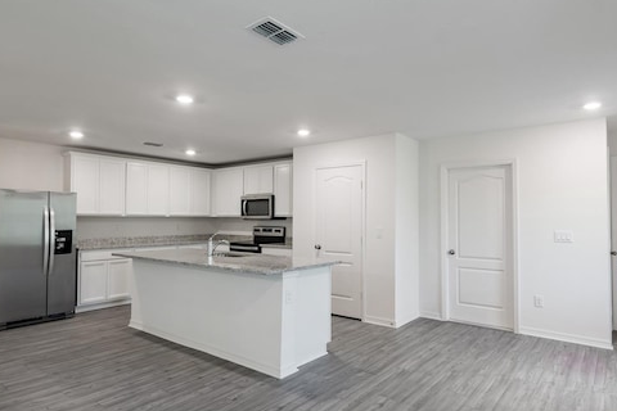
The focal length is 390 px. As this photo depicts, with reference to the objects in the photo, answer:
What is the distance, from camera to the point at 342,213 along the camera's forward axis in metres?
5.43

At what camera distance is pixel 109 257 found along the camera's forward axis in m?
6.04

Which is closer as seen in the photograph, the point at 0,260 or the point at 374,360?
the point at 374,360

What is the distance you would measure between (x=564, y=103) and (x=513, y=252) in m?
1.83

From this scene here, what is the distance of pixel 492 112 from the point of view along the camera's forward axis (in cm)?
402

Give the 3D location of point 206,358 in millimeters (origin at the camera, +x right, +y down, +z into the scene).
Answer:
(-996, 1504, 3794)

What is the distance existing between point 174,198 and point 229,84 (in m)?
4.46

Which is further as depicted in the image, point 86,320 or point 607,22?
point 86,320

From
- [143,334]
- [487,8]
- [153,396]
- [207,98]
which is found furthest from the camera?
[143,334]

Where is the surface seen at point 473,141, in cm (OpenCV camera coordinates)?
(215, -82, 503)

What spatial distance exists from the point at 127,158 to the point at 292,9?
5358 mm

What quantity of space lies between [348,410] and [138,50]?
2.88 m

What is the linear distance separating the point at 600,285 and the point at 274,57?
13.5ft

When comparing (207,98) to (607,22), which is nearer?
(607,22)

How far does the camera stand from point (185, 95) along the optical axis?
358 cm

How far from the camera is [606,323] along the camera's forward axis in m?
4.08

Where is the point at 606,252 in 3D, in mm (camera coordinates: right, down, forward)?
(3187, 505, 4082)

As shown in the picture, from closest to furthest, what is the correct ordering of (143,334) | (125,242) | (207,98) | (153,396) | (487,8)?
(487,8), (153,396), (207,98), (143,334), (125,242)

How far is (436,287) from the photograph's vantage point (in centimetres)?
529

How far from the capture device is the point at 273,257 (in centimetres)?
433

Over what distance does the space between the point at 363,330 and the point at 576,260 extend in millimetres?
2542

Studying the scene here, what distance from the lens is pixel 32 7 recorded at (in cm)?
212

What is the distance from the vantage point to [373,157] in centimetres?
517
